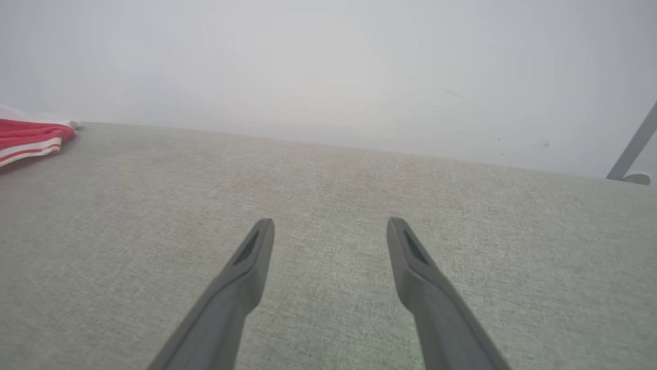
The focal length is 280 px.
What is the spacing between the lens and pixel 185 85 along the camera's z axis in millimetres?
475

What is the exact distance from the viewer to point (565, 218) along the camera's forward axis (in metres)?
0.216

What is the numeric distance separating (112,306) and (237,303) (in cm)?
14.6

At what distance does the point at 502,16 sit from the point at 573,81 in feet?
0.418

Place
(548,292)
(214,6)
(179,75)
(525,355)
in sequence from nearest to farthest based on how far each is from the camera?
(525,355) → (548,292) → (214,6) → (179,75)

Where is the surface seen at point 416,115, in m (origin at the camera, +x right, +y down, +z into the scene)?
(0.131, -0.104, 0.414)

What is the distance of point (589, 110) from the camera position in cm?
35.7

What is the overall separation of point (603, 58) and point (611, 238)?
25.9 cm

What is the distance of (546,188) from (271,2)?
391 mm

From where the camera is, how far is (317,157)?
295mm

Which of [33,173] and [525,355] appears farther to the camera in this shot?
[33,173]

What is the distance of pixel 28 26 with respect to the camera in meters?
0.478

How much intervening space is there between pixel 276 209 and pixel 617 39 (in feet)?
1.416

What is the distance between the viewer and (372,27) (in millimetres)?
358

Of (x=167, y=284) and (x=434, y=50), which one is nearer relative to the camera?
(x=167, y=284)

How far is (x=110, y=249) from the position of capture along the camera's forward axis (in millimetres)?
197

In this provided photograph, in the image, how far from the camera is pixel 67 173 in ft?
0.939

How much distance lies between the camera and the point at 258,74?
0.432 m

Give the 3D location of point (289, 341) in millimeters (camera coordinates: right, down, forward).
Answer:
(-21, 82, 146)

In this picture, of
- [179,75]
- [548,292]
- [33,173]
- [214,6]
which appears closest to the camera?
[548,292]

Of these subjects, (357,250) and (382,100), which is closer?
(357,250)

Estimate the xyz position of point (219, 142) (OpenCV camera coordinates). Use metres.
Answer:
(-0.131, -0.051, 0.331)

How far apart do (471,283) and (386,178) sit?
118mm
